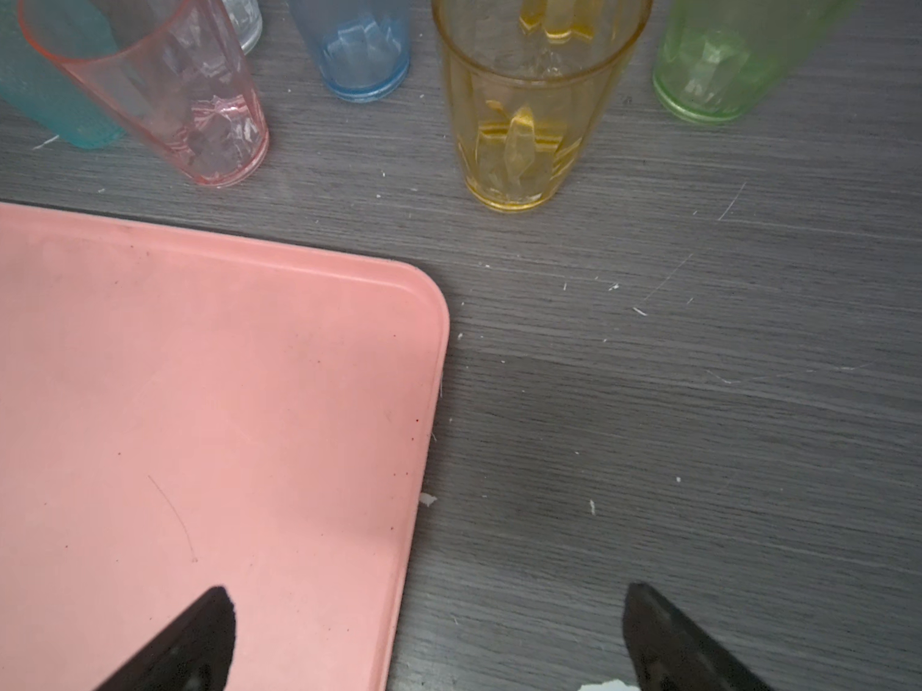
Q: How should I move, left or right, to get my gripper in line with the short pink faceted tumbler?
A: left
Q: How far apart sideways are the gripper tips and the salmon-pink tray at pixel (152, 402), and in what direction? (Unit: cm) A rough figure will do. Don't use digits.
A: fifteen centimetres left
Q: Forward distance along the tool axis, fingertips to the short pink faceted tumbler? (Unit: cm) A rough figure will do. Don't use digits.
A: fifteen centimetres
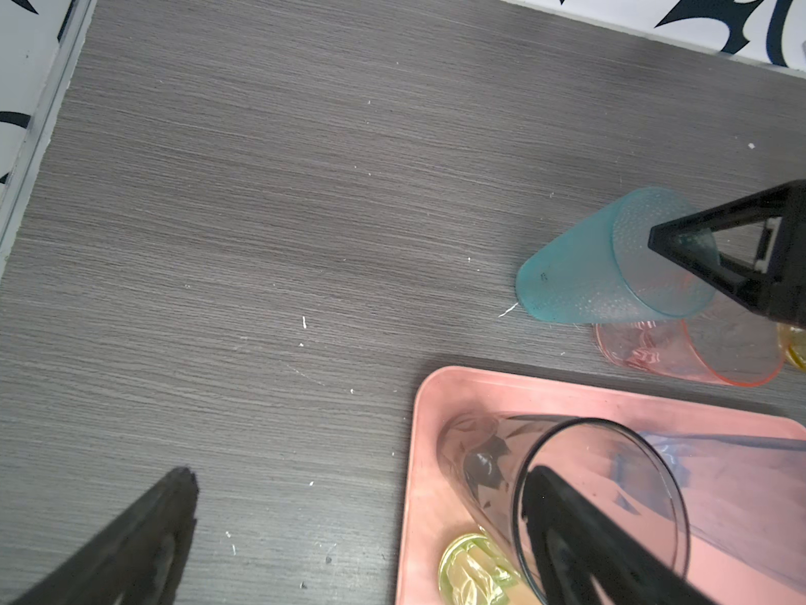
Q: How should I move, left or right, to get my gripper in line with the salmon-pink tray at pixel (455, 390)?
A: right
Q: Forward distance along the tool axis, fingertips to the salmon-pink tray? (Unit: cm) A rough figure will do. Don't use digits.
A: sixteen centimetres
